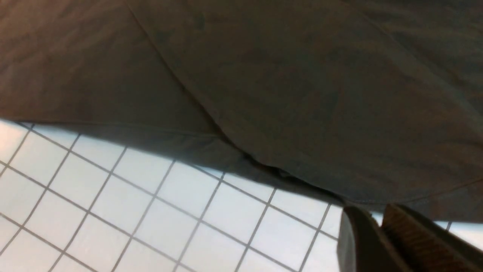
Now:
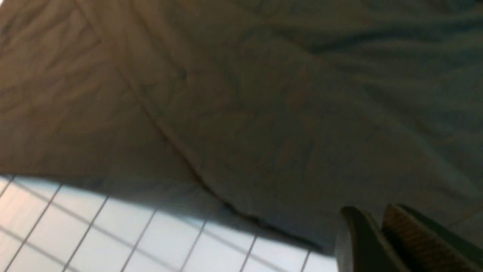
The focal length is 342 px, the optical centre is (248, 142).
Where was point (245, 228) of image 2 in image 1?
[264, 180]
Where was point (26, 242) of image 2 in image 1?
[48, 189]
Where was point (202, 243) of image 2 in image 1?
[222, 192]
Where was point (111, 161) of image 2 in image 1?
[129, 111]
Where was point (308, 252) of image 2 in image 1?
[329, 204]
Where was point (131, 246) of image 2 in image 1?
[151, 194]
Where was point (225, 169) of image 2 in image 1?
[244, 120]
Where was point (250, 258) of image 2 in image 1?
[270, 208]
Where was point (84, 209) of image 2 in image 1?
[103, 158]
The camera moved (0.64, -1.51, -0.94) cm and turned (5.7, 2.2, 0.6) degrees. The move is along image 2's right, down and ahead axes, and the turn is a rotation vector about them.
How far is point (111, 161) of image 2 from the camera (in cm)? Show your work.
Match in image 1: (129, 111)
Lens distortion: small
Corrected for the turn = (129, 111) rotated by (-5.7, -2.2, -0.6) degrees = (114, 146)
Shift in y = 146 - 161 = -15 px
Pixels from centre = 146 - 142 = 4 px
Depth = (focal length * move down - pixels from centre * move ahead) / shift = (342 * (-1.51) - 4 * (-0.94)) / (-15) = (-516.42 - (-3.76)) / (-15) = -512.66 / (-15) = 34.2 cm
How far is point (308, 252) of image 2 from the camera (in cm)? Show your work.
Match in image 1: (329, 204)
Lens distortion: small
Corrected for the turn = (329, 204) rotated by (-5.7, -2.2, -0.6) degrees = (318, 238)
Shift in y = 238 - 252 = -14 px
Pixels from centre = 238 - 142 = 96 px
Depth = (focal length * move down - pixels from centre * move ahead) / shift = (342 * (-1.51) - 96 * (-0.94)) / (-14) = (-516.42 - (-90.24)) / (-14) = -426.18 / (-14) = 30.4 cm
